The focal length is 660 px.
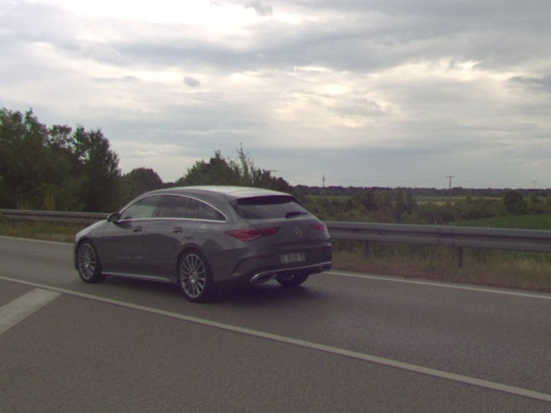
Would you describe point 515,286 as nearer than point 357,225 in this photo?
No

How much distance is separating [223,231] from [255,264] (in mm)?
726

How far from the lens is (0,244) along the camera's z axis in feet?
62.0

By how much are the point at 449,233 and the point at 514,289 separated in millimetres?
1755

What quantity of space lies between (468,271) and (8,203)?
917 inches

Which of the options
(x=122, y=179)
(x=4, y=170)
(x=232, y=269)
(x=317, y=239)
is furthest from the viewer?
(x=122, y=179)

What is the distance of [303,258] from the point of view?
22.4 feet

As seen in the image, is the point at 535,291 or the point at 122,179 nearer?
the point at 535,291

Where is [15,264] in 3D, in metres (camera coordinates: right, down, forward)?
(-5.08, 1.09, 13.58)

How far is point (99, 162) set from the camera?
109 feet

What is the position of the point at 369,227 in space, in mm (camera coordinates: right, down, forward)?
(1001, 213, 6864)

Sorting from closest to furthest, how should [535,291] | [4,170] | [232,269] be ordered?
1. [232,269]
2. [535,291]
3. [4,170]

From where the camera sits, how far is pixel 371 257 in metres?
6.70

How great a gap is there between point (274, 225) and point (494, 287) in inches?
135

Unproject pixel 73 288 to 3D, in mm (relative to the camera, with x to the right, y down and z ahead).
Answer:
(-2906, 1154, 9969)

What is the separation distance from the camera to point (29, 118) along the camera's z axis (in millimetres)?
32046

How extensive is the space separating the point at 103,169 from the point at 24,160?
14.0 feet

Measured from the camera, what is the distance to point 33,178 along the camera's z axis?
29.5 m

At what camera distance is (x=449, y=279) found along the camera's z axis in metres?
9.51

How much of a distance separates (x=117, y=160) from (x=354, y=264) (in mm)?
29404

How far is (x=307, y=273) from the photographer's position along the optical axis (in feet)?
22.3

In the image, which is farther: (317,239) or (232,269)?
(232,269)

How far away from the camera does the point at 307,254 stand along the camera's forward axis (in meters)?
6.84
